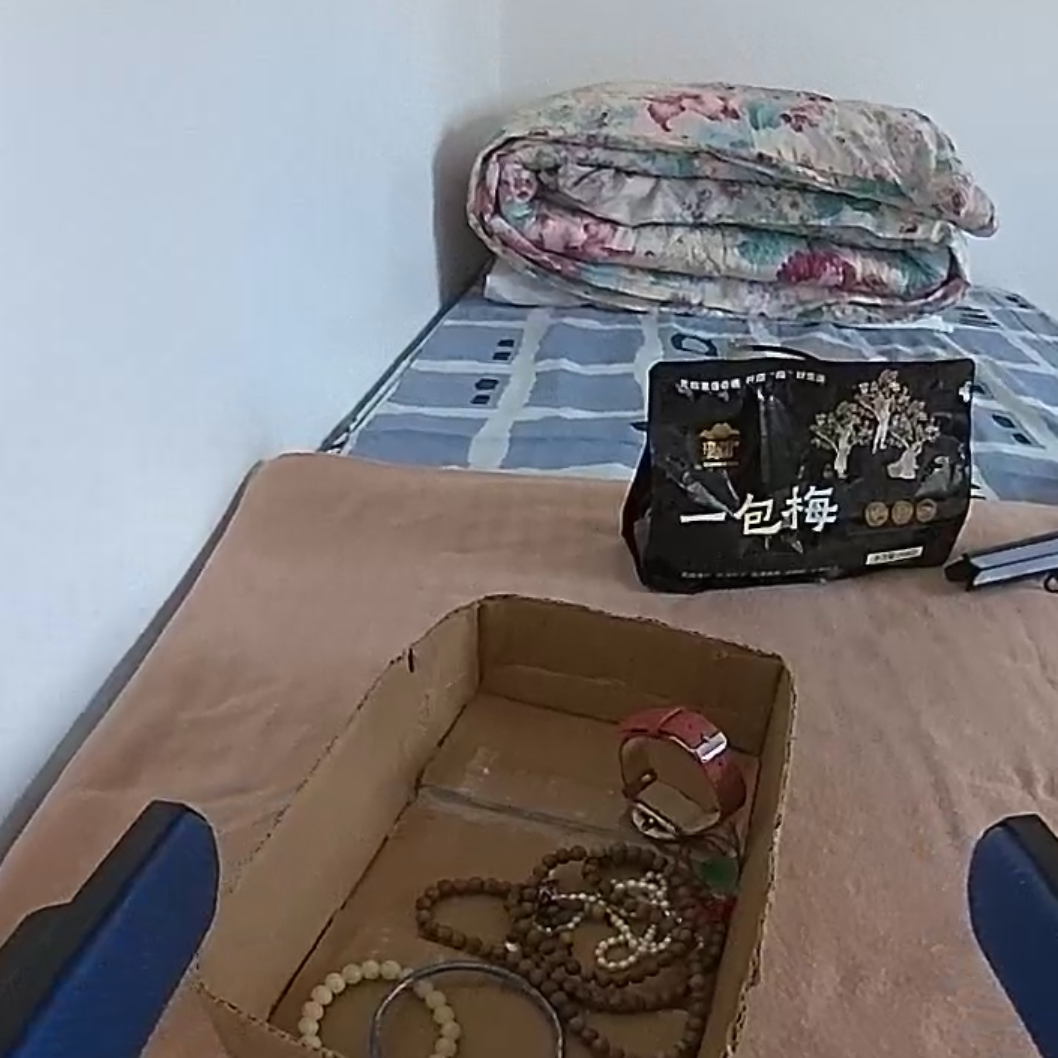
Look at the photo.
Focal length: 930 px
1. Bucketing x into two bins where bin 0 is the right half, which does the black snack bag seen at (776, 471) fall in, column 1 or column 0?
Column 0
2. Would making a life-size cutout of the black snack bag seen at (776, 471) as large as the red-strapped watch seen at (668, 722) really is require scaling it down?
Yes
